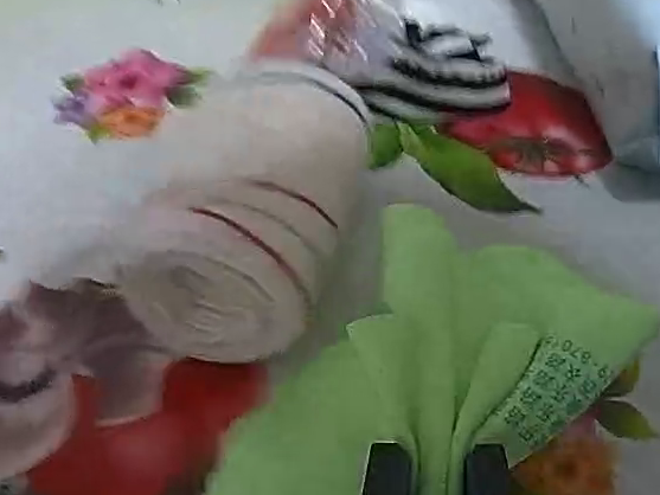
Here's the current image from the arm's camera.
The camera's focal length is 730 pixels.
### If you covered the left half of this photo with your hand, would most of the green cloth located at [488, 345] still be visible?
Yes

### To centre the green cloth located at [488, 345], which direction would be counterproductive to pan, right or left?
Left

